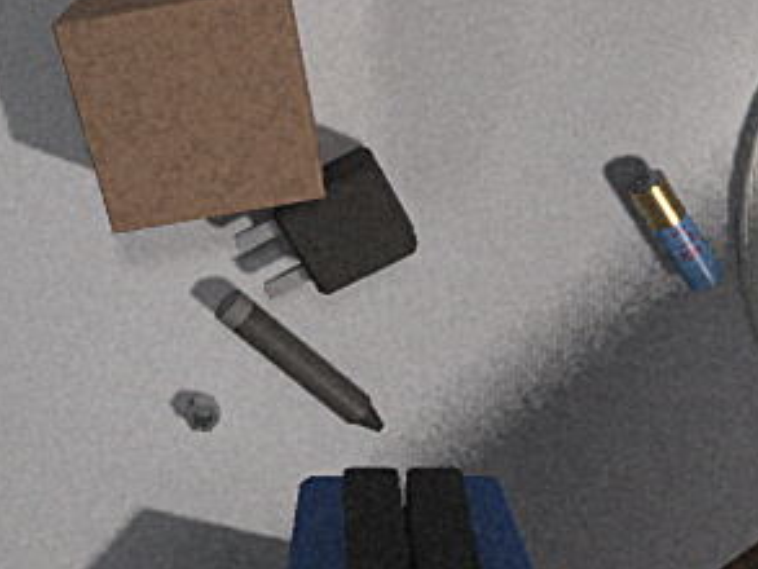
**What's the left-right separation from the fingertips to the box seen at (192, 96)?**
Estimate: 4.7 cm left.

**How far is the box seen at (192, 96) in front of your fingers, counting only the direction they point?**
20.5 cm along the approach axis.

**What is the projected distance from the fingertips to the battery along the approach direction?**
23.7 cm forward.

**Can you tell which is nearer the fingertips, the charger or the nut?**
Closer one's the charger.

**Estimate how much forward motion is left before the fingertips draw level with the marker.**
The marker is 23.4 cm ahead.

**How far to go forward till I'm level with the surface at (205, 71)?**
20.6 cm.

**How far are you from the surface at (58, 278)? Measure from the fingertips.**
Distance is 28.5 cm.

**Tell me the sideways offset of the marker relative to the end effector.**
My estimate is 1.7 cm left.

